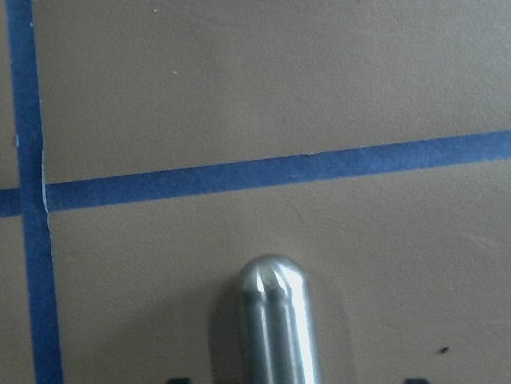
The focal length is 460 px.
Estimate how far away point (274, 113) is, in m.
0.163
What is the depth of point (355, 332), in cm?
15.7
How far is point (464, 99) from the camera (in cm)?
16.2
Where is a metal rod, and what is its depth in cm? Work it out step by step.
Location: (277, 315)
Edge pixels: (242, 326), (311, 317)
Apparent size = sqrt((311 - 242)**2 + (326 - 317)**2) = 70 px
Actual size ~ 2.3 cm
Distance = focal length * actual size / apparent size = 460 * 2.3 / 70 = 15.1 cm
